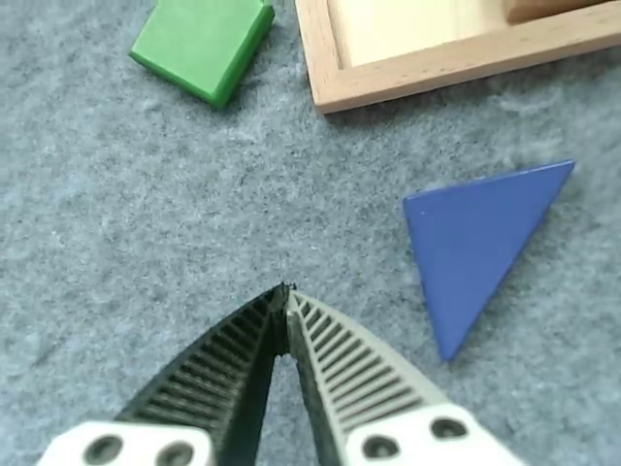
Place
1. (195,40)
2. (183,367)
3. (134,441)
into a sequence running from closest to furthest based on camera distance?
(134,441)
(183,367)
(195,40)

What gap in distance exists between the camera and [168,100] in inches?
5.78

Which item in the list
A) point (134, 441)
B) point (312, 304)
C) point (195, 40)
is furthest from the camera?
point (195, 40)

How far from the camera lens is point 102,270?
146 mm

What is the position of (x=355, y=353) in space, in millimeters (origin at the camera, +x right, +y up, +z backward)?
(9, -25, -92)

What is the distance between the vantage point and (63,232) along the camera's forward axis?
0.150 m

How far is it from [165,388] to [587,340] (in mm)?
110

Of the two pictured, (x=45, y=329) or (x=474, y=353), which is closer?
(x=474, y=353)

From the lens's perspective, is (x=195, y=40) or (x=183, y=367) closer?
(x=183, y=367)

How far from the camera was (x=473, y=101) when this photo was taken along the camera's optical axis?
0.428ft

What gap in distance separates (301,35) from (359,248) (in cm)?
6.6

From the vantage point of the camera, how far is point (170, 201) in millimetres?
144

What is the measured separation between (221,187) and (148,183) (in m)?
0.025

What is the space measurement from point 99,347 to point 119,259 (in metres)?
0.029

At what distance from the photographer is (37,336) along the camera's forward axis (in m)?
0.149

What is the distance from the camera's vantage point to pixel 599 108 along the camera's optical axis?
4.90 inches

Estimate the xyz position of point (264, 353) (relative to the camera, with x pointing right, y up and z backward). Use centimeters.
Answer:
(-1.1, -2.9, -10.5)

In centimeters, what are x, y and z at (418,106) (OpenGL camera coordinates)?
(3.3, 3.9, -13.3)

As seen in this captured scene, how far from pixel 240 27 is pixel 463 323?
10.9 centimetres

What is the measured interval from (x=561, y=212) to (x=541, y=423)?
2.31 inches

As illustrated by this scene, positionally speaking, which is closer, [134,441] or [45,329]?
[134,441]

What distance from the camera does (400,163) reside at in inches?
5.22

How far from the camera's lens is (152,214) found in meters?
0.145
